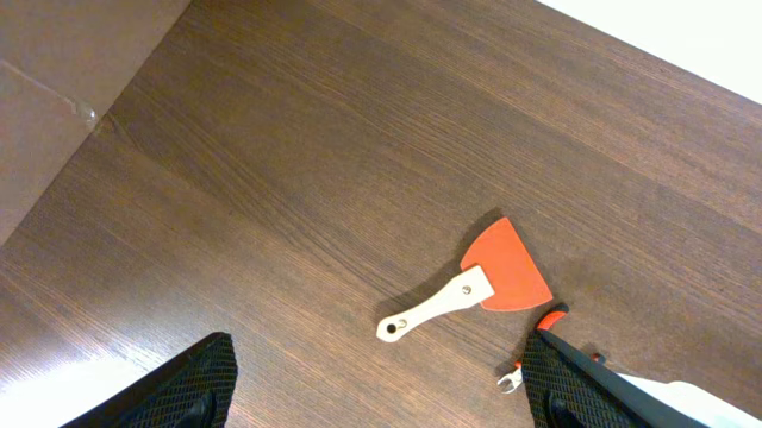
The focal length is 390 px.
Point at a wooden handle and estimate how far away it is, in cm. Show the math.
Location: (467, 290)
Edges: (377, 337), (486, 278)
Size in pixels = √((486 − 377)² + (337 − 278)²) = 124 px
True size ≈ 13.0 cm
Depth = focal length × true size / size in pixels = 390 × 13.0 / 124 = 40.9 cm
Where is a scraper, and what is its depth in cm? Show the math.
Location: (501, 281)
Edges: (383, 340), (530, 256)
Size in pixels = √((530 − 383)² + (340 − 256)²) = 169 px
True size ≈ 18.1 cm
Depth = focal length × true size / size in pixels = 390 × 18.1 / 169 = 41.8 cm
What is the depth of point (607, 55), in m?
0.474
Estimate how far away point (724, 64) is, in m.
0.440
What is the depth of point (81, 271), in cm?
44.1
